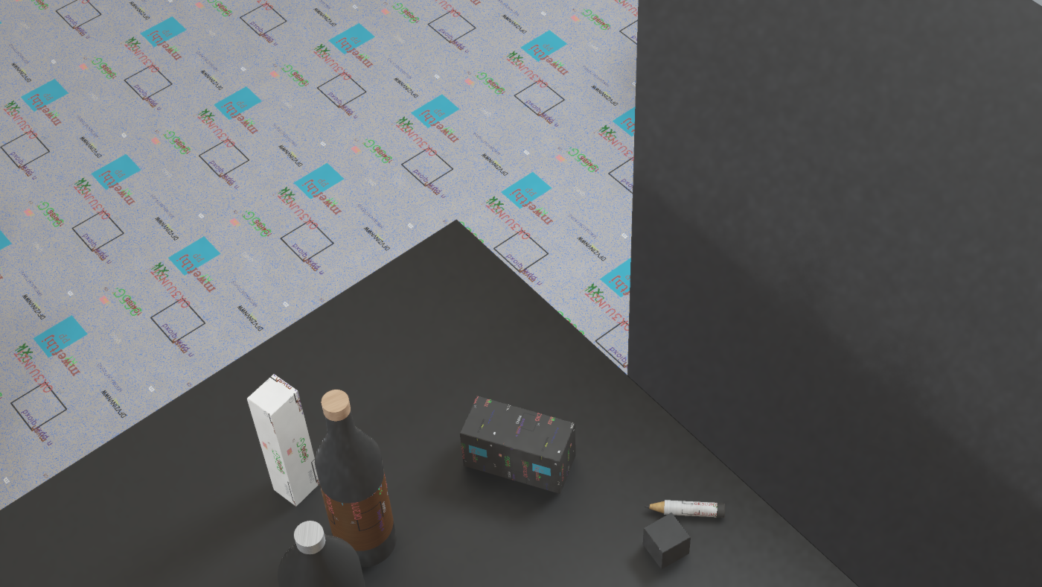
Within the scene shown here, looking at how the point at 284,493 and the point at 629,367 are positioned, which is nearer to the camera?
the point at 284,493

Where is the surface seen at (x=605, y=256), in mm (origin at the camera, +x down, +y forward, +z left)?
(-76, 3293, -174)

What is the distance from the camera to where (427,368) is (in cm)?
213.3

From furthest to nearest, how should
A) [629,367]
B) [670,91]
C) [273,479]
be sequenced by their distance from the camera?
[629,367], [670,91], [273,479]

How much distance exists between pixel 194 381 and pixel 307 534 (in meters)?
1.568

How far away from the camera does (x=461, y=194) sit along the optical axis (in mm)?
3414

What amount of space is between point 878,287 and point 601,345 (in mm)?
1023

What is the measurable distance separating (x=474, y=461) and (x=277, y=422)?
0.278 m

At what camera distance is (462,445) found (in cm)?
199.5

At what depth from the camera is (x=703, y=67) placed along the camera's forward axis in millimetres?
2243

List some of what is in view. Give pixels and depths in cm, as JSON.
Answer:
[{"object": "cube", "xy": [666, 540], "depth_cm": 191.1}, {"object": "box", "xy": [284, 439], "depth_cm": 189.9}]

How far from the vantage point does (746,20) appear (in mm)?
2104

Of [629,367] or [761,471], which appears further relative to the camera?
[629,367]

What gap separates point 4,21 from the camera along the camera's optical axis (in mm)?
3812

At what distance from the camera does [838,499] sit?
102.58 inches

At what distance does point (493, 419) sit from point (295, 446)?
24.6 centimetres

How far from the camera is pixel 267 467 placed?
198.0 centimetres

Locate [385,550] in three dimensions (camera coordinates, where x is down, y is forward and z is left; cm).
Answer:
(31.2, 194.1, 16.4)
